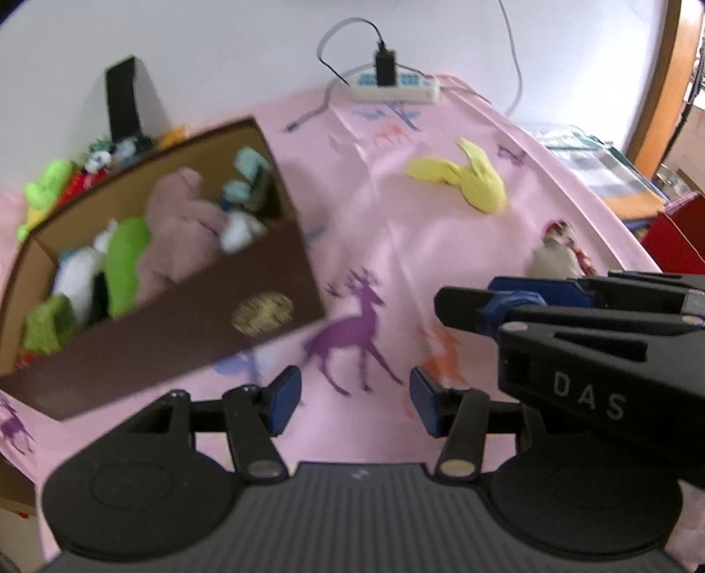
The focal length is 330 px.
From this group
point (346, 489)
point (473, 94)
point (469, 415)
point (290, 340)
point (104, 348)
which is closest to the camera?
point (346, 489)

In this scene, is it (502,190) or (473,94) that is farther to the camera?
(473,94)

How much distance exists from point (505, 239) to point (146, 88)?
673 mm

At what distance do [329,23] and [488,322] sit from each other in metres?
0.650

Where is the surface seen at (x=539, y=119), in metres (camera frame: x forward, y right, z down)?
(0.782, 0.529, -0.516)

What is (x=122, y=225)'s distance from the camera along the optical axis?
26.7cm

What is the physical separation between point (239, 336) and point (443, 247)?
0.675ft

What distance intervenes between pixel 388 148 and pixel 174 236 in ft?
1.029

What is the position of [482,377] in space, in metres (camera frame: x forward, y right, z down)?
(0.237, 0.092, 0.066)

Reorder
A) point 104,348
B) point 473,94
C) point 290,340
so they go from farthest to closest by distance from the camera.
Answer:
point 473,94
point 290,340
point 104,348

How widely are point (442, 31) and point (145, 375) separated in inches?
31.14

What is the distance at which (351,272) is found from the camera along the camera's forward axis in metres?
0.302

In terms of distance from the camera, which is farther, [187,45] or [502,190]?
[187,45]

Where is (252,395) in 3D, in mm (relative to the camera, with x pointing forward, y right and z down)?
(101, -37, 34)

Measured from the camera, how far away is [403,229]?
331 mm

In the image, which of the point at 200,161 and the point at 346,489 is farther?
the point at 200,161

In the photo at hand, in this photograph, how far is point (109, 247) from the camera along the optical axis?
10.03 inches

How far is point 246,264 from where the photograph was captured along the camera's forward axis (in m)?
0.186

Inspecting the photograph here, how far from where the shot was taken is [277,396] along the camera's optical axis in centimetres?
10.6

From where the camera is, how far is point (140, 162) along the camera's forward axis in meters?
0.275

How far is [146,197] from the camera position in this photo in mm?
305

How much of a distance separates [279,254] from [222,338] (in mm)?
83

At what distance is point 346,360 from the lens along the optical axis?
252mm
